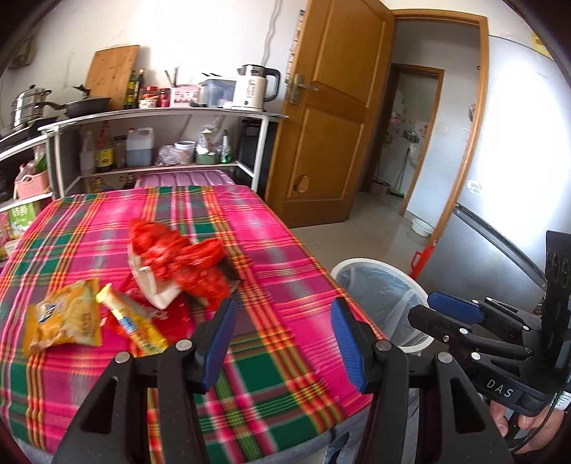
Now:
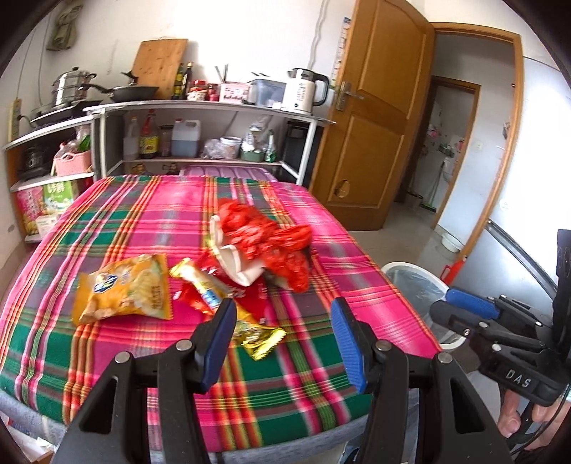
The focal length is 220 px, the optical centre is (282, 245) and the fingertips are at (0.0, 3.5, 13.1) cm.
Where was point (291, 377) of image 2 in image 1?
[212, 405]
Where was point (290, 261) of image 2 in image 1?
[203, 279]
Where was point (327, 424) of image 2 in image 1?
[251, 455]
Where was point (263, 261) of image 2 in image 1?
[175, 281]
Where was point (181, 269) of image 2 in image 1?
[104, 296]
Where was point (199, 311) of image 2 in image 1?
[122, 337]
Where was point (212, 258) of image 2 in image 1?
[134, 281]
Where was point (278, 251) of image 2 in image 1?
[187, 270]
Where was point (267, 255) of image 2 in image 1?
[177, 275]
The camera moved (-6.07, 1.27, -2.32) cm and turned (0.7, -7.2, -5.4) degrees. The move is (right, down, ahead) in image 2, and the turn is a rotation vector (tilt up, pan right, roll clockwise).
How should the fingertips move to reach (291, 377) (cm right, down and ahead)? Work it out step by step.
Match in image 1: (212, 405)
Lens distortion: too large to triangulate
Depth ≈ 17.0 cm
Right of the camera ≈ 0.8 cm
Down from the camera ≈ 11.7 cm
From the fingertips = (right, down, depth) − fingertips = (0.8, 11.7, 17.0) − (0.0, 3.5, 13.1) = (0.8, 8.2, 3.9) cm
Would closing now pinch that exact spot? no
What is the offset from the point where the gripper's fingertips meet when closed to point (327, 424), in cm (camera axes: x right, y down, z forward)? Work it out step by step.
Match in image 1: (251, 455)
Lens distortion: too large to triangulate
Depth ≈ 13.1 cm
Right of the camera ≈ 3.6 cm
Down from the camera ≈ 14.4 cm
From the fingertips = (right, down, depth) − fingertips = (3.6, 14.4, 13.1) − (0.0, 3.5, 13.1) = (3.6, 10.9, 0.0) cm
Would closing now pinch that exact spot? no
